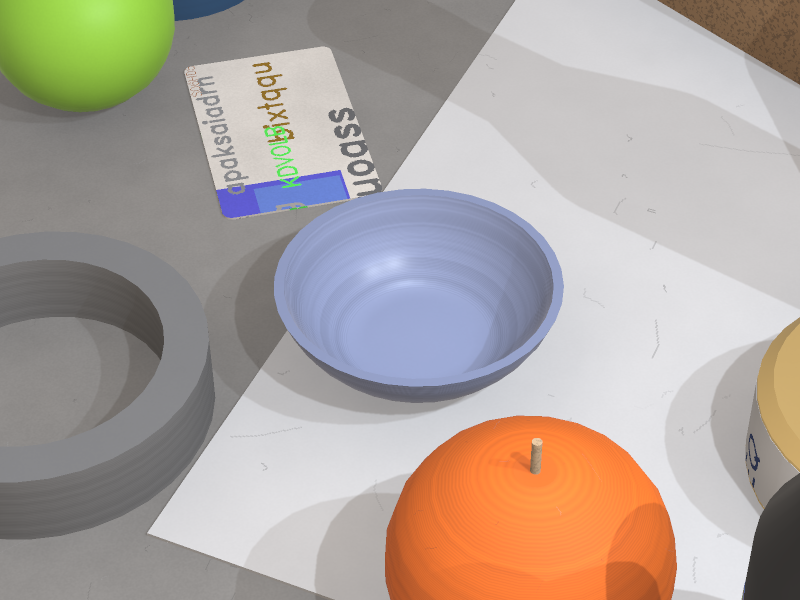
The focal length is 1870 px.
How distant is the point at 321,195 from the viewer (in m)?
0.621

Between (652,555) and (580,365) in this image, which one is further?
(580,365)

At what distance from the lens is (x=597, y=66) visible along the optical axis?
67.2 cm

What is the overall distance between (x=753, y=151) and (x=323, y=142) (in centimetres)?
14.7

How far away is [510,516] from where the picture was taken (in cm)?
43.6

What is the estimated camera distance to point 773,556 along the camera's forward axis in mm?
362

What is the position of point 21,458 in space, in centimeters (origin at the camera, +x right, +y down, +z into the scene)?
(-10.3, 4.3, 50.7)

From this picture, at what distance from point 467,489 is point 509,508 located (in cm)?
1.2

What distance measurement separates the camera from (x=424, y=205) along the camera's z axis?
1.905 ft

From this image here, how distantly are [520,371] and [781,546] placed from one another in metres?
0.205

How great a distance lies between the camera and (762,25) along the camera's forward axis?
66.4 cm

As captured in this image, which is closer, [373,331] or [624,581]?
[624,581]

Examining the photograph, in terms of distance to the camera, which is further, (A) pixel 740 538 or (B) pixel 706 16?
(B) pixel 706 16

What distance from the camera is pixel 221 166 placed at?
0.633 metres

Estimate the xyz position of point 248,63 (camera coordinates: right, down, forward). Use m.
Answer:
(-0.055, -0.085, 0.675)

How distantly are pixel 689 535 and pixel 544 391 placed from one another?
0.217ft

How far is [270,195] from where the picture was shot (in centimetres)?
62.2
